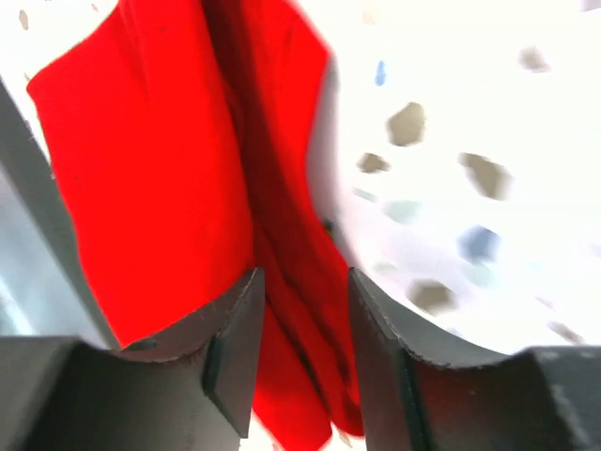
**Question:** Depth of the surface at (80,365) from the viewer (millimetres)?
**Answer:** approx. 35 mm

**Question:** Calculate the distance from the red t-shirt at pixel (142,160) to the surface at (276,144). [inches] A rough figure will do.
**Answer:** approx. 3 in

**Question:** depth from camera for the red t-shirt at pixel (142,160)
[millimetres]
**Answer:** approx. 196 mm

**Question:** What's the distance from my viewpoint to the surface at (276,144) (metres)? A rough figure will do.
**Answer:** approx. 0.15 m

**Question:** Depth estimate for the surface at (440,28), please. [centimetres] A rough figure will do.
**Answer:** approx. 11 cm

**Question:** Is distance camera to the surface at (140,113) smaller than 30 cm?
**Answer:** yep

